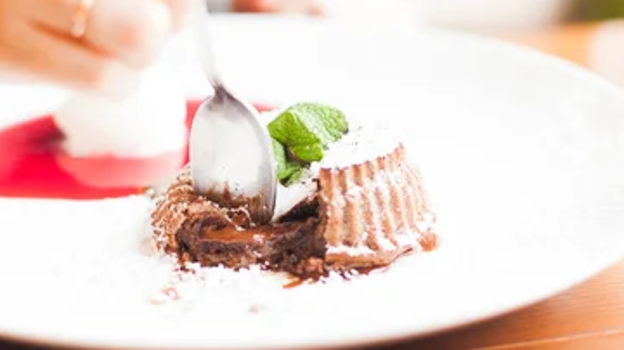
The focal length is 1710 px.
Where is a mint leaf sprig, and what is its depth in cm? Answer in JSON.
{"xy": [304, 137], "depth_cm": 52.3}
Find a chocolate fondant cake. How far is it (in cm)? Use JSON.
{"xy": [311, 213], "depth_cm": 52.0}
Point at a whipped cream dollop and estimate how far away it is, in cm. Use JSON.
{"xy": [129, 118], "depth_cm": 62.1}
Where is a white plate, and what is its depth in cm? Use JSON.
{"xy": [89, 260], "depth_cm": 50.6}
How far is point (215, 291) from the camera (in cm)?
48.5
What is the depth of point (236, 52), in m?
0.70
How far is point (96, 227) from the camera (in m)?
0.53
